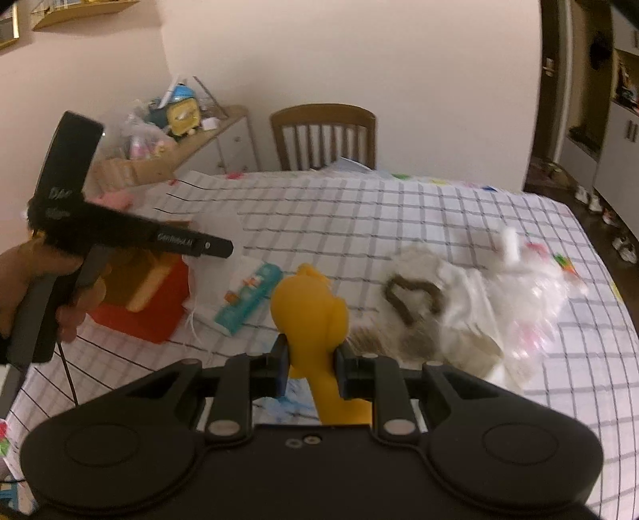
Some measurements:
The camera is separated from the yellow soft toy at pixel x=310, y=308 by 0.136 meters.
From where the picture was taken, the point at x=404, y=284 is about 0.341 meters away.
As far as I can tell, the point at x=315, y=379 is 0.130 meters from the camera.
As for the point at x=490, y=238 and the point at x=350, y=367, the farther away is the point at x=490, y=238.
